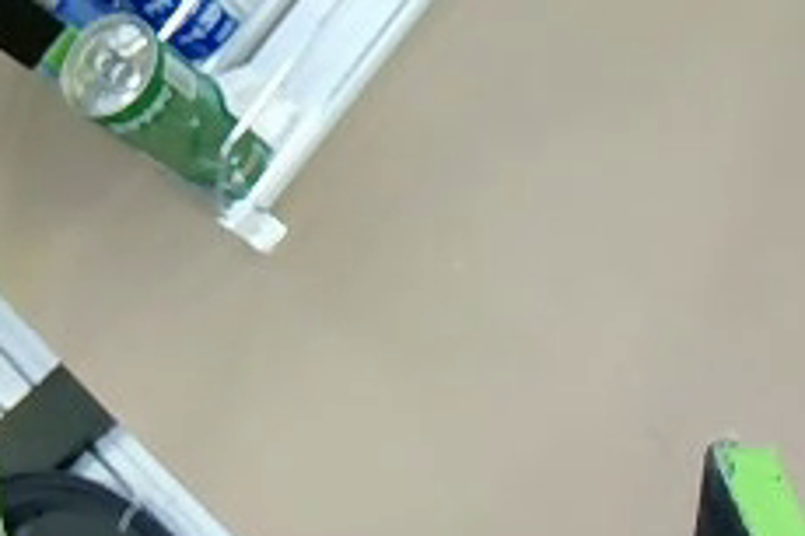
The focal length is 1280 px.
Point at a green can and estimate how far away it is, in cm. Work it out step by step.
Location: (124, 82)
Opposite edges: (137, 147), (196, 69)
Size in the image = √((196 − 137)² + (147 − 69)²) = 98 px
Actual size ≈ 4.7 cm
Depth = focal length × actual size ÷ size in the image = 1280 × 4.7 ÷ 98 = 61.4 cm
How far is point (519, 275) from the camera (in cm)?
63.0
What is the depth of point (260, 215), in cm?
68.3
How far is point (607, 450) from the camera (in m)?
0.579
